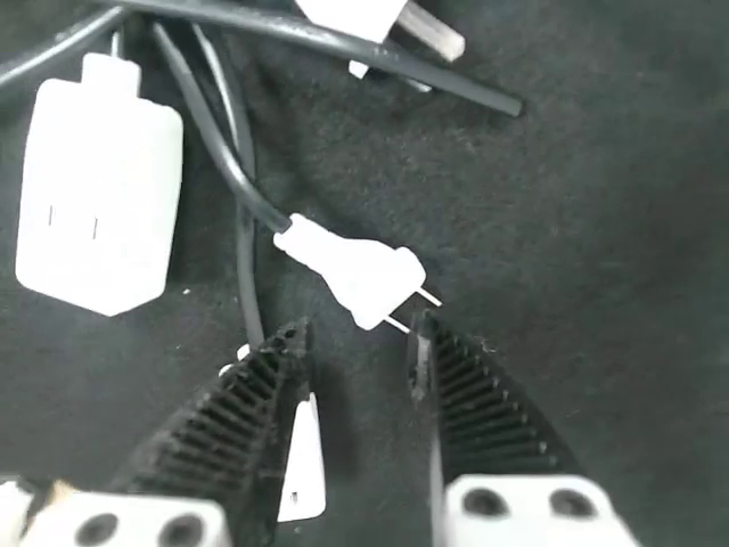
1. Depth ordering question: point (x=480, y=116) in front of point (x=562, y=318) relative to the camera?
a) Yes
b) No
a)
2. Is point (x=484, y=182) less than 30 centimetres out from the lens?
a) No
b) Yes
b)
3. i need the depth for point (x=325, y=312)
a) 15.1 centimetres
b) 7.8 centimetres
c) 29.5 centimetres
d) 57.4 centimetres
a)
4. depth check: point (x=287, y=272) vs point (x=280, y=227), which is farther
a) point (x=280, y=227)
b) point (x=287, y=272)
b)
